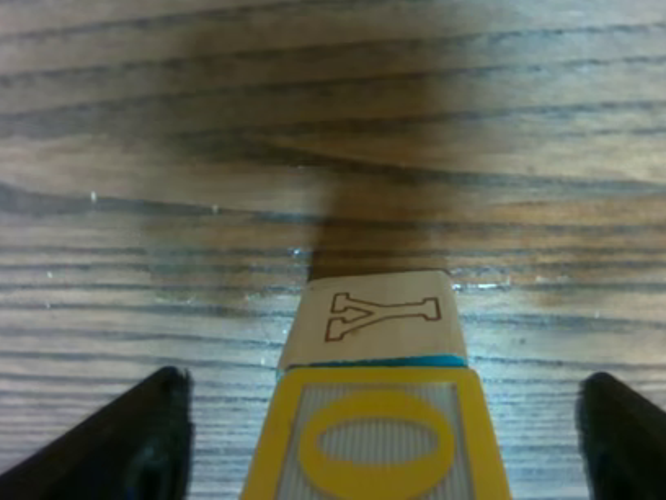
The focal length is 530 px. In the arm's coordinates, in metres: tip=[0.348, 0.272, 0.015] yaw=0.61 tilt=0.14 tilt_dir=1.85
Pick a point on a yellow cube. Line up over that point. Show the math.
Yellow cube: at (377, 432)
Where the gripper would land: (395, 336)
Gap right in the image ≈ -0.003 m
Gap up in the image ≈ 0.013 m (measured in the arm's xy plane; from this camera angle, the point appears below the landing spot)
Image right, in the arm's axes = (cos(yaw), sin(yaw)) = (cos(0.61), sin(0.61)) = (0.820, 0.573)
Image up, in the arm's axes = (-sin(yaw), cos(yaw)) = (-0.573, 0.820)
Move = gap right × image right + gap up × image up = -0.003 × (0.820, 0.573) + 0.013 × (-0.573, 0.820) = (-0.010, 0.009) m
Target = tip + move = (0.348, 0.272) + (-0.010, 0.009) = (0.338, 0.281) m
Distance to move = √((-0.010)² + 0.009²) = 0.013 m
Lined up before the move (within 0.02 m)? 0.013 < 0.02, so yes
